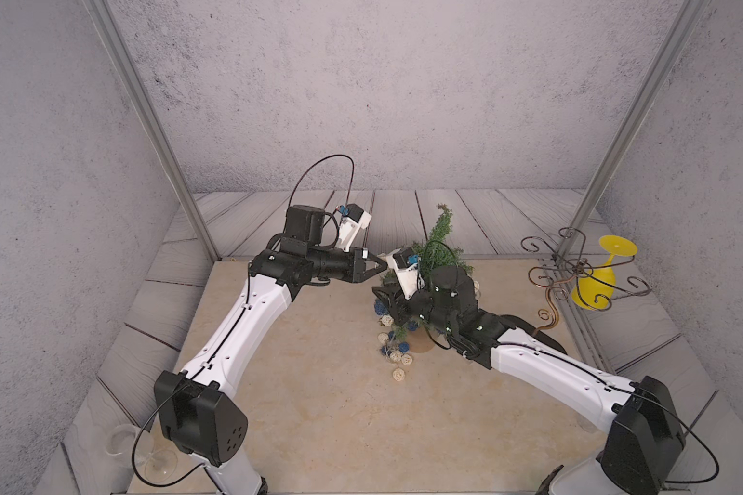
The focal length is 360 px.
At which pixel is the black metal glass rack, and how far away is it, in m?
(566, 256), 1.242 m
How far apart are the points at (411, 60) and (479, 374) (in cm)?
78.0
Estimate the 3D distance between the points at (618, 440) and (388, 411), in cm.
54.2
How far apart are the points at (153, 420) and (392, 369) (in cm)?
60.2
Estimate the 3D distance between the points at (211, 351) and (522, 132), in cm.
90.7
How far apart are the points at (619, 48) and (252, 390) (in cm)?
117.2
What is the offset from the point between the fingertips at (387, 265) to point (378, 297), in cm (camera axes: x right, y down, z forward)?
-1.9, 6.5, 0.7
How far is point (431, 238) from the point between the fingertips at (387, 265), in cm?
10.9
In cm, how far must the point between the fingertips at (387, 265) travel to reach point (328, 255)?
14.0
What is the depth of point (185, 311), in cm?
108.2
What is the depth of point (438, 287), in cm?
59.4
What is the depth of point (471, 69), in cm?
83.8
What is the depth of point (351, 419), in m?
0.888
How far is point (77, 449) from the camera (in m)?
0.683
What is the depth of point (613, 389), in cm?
46.0
